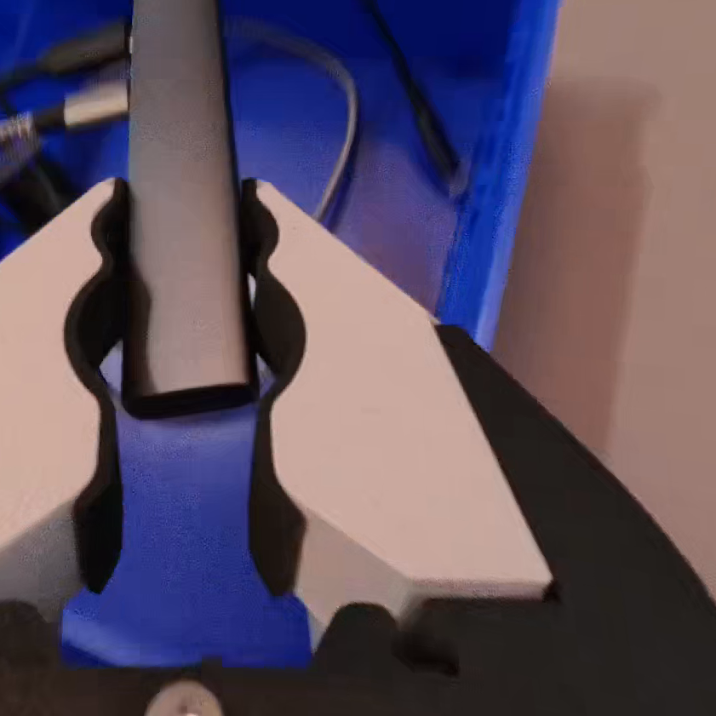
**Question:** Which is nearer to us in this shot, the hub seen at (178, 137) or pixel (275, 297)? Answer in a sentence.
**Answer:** Pixel (275, 297) sits closer.

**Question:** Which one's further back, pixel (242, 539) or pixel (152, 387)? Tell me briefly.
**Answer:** pixel (242, 539)

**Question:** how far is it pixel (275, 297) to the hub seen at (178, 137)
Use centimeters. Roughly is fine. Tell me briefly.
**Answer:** Best guess: 4 cm.

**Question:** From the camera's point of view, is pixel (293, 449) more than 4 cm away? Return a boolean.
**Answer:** true

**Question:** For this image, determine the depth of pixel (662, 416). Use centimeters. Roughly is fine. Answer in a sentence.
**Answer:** I'd say 26 cm.

